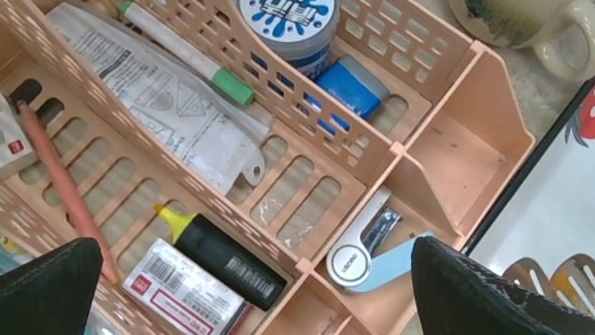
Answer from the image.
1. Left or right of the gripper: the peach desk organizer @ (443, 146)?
right
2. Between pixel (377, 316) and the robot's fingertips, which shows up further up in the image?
the robot's fingertips
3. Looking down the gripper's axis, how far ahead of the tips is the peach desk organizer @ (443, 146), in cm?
17.3
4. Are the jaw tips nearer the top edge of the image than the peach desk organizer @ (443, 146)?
no
